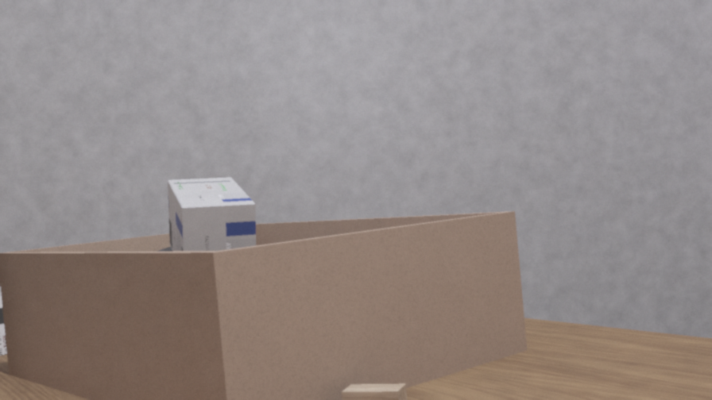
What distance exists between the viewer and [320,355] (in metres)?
0.580

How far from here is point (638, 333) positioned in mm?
755

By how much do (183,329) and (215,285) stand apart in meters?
0.056

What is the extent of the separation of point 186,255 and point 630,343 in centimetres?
39.0

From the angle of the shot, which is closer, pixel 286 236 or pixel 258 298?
pixel 258 298

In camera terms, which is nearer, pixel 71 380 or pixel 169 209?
pixel 71 380

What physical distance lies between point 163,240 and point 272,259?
1.358ft

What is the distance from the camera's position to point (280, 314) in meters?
0.560

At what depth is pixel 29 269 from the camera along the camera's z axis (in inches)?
30.21

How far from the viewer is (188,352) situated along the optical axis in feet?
1.841

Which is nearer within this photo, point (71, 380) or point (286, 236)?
point (71, 380)

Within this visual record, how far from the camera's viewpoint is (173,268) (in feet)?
1.863

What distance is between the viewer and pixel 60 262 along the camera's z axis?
0.712 m

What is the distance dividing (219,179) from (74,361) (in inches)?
9.09

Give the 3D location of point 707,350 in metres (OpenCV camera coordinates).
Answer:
(0.276, 0.118, 0.666)

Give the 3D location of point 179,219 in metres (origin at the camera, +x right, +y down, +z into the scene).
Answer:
(-0.155, 0.017, 0.748)

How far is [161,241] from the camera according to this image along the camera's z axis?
3.079ft
